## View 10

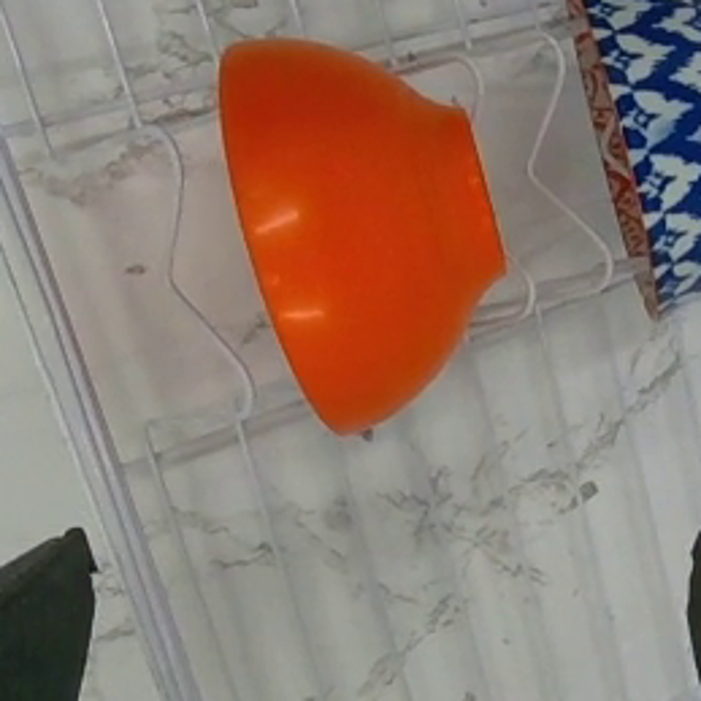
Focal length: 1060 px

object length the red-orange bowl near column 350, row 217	9.6 cm
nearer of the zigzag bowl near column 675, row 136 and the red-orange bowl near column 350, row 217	The red-orange bowl
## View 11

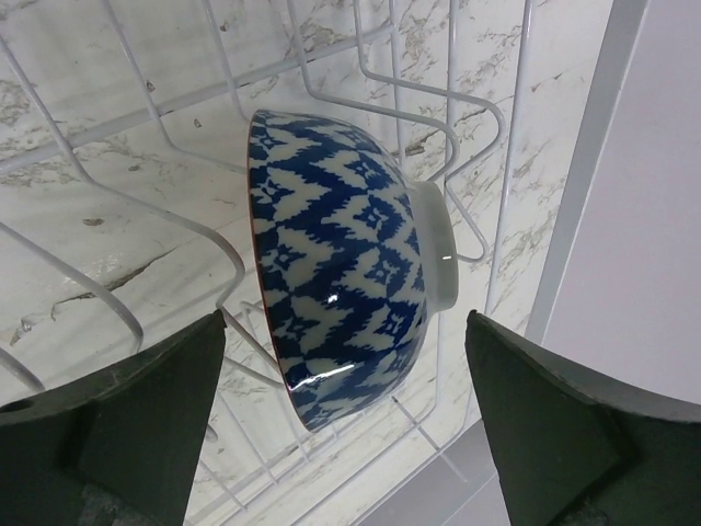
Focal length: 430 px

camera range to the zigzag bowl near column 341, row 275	11.0 cm
